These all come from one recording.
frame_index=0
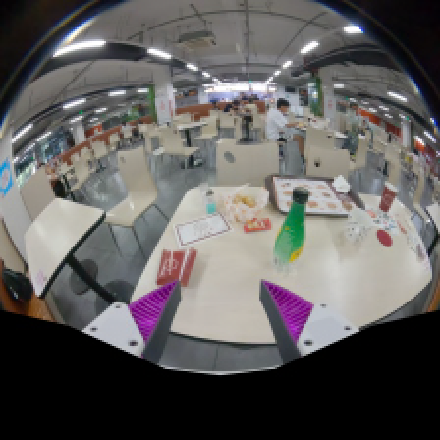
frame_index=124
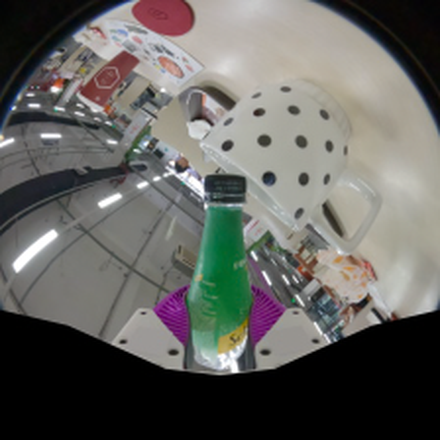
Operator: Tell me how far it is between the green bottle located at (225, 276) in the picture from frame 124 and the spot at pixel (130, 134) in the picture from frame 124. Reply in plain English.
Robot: Measured in 3D, the distance from the green bottle located at (225, 276) in the picture from frame 124 to the spot at pixel (130, 134) in the picture from frame 124 is 684.4 centimetres.
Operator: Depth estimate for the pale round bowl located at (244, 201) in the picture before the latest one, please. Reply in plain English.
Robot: Measured from the camera, the pale round bowl located at (244, 201) in the picture before the latest one is 54.4 centimetres away.
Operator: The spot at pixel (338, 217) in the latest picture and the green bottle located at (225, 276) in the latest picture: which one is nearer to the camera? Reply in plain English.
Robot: Of the green bottle located at (225, 276) in the latest picture and the spot at pixel (338, 217) in the latest picture, the one nearer the lens is the green bottle located at (225, 276) in the latest picture.
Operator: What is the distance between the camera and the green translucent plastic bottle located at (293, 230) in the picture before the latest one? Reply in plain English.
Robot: In camera coordinates, the green translucent plastic bottle located at (293, 230) in the picture before the latest one has a depth of 28.1 centimetres.
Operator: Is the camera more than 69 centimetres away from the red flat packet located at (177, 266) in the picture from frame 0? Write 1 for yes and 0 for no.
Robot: 0
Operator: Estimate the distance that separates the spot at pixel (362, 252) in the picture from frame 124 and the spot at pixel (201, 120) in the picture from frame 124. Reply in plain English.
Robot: Straight-line distance, the spot at pixel (362, 252) in the picture from frame 124 to the spot at pixel (201, 120) in the picture from frame 124: 42.4 centimetres.
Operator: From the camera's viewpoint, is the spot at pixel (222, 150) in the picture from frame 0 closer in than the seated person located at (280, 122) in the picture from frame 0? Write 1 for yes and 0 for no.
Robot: 1
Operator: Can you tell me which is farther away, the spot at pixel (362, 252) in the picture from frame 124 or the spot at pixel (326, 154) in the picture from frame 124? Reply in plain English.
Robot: Comparing the spot at pixel (362, 252) in the picture from frame 124 with the spot at pixel (326, 154) in the picture from frame 124, the object at greater depth is the spot at pixel (362, 252) in the picture from frame 124.
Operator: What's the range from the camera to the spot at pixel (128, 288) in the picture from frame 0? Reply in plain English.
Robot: From where the picture was taken, the spot at pixel (128, 288) in the picture from frame 0 is about 115.5 centimetres away.
